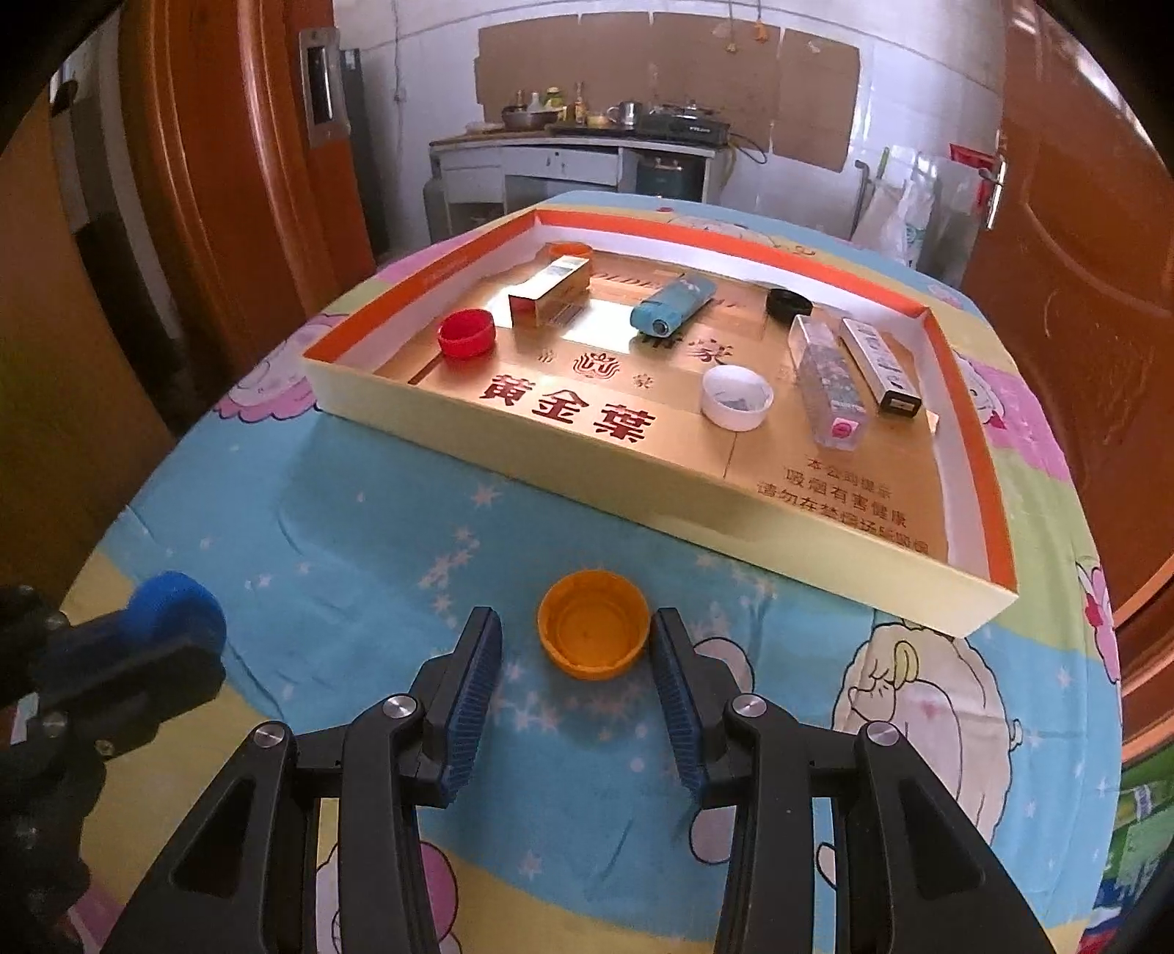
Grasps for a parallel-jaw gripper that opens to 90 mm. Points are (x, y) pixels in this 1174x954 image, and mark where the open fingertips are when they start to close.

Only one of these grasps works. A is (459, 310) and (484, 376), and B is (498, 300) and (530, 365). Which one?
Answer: A

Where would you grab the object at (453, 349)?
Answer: [[421, 349], [515, 337]]

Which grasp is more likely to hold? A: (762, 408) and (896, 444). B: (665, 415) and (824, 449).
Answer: A

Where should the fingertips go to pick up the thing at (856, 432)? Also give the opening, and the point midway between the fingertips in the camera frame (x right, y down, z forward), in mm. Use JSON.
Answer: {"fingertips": [[761, 374], [868, 393]], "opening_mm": 61, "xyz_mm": [115, -57, 193]}

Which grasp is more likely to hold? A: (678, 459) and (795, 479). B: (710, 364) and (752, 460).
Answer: B

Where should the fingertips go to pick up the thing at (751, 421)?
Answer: [[676, 389], [791, 426]]

